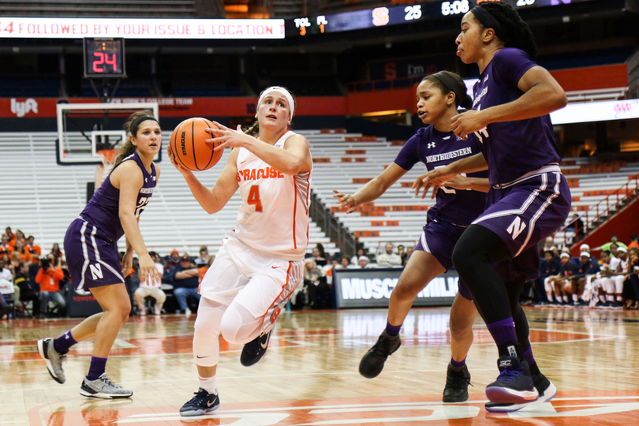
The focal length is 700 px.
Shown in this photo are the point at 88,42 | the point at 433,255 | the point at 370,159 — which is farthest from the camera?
the point at 370,159

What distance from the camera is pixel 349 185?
23797 millimetres

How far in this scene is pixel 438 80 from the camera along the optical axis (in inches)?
177

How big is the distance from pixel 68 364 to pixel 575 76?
2247cm

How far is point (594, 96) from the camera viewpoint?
24.2 m

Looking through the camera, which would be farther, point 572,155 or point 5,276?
point 572,155

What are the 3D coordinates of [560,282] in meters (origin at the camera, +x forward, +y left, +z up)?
(15.55, -5.38, -1.56)

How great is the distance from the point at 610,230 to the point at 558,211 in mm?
18981

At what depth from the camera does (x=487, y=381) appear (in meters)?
5.04

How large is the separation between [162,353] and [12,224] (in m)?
14.5

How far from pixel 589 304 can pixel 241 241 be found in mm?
12595

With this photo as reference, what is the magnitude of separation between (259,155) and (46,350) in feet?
8.39

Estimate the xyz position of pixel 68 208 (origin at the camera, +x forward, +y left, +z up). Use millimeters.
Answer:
(21375, 7706, 133)

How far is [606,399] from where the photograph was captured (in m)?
4.10

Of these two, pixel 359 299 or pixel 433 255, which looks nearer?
pixel 433 255

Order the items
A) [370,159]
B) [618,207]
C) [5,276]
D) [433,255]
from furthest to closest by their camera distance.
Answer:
[370,159] → [618,207] → [5,276] → [433,255]

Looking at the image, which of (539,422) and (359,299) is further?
(359,299)

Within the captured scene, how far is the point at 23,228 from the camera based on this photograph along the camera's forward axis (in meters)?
19.9

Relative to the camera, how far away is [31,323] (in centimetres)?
1304

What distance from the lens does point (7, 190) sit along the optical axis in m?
21.9

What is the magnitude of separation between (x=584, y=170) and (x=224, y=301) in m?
23.4

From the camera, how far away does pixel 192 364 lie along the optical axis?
21.7ft

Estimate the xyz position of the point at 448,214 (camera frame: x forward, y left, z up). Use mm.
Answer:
(4430, -820, -8)
